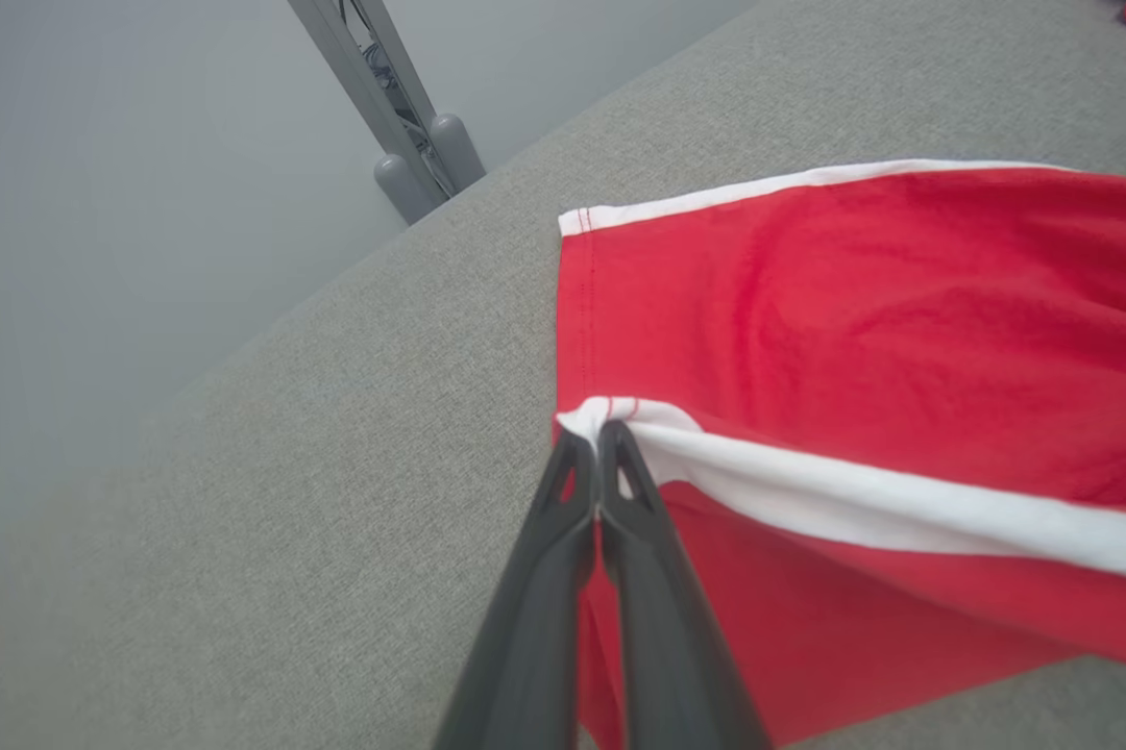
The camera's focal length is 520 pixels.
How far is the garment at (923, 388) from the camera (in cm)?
21.5
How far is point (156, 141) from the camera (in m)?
0.40
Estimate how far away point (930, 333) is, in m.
0.21
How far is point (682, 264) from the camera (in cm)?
25.0
